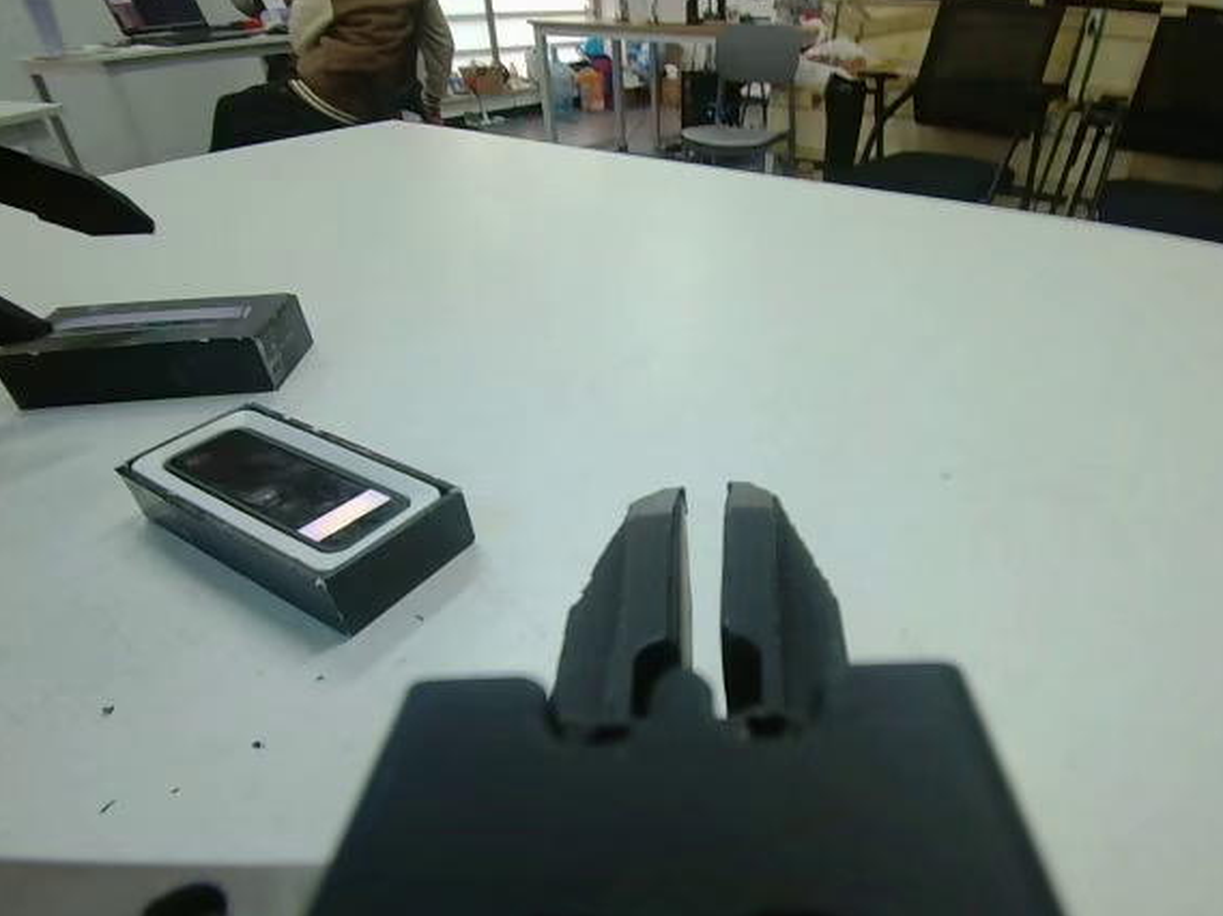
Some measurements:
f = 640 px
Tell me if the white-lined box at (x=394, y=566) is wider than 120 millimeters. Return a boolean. false
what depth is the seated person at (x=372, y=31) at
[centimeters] 185.0
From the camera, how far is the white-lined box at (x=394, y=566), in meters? 0.188
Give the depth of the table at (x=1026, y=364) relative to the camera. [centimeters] 35.3
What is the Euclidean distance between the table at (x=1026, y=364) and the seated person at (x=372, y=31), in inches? 91.9
